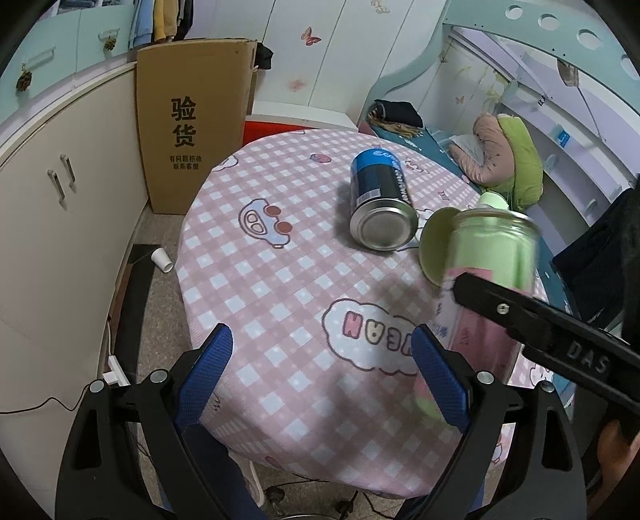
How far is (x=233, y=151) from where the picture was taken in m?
0.912

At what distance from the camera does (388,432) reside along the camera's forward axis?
0.140 m

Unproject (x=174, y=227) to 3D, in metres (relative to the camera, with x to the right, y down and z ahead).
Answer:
(-0.712, -0.164, 1.054)

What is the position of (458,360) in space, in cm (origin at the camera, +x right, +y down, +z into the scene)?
(5.3, 3.9, 7.9)

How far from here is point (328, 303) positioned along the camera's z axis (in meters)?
0.197

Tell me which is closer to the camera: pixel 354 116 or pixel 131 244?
pixel 131 244

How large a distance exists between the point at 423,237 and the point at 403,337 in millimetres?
113

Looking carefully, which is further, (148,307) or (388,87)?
(388,87)

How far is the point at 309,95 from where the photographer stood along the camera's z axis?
1.377m

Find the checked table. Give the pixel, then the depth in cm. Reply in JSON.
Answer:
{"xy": [280, 280], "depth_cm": 19.9}

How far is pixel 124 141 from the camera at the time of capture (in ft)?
2.083

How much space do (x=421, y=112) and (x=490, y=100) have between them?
0.730 m

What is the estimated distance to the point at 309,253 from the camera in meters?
0.225

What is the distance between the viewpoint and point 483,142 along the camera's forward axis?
4.062 feet

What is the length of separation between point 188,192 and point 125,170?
13.57 inches

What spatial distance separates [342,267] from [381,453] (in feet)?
0.526

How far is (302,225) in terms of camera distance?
0.245m
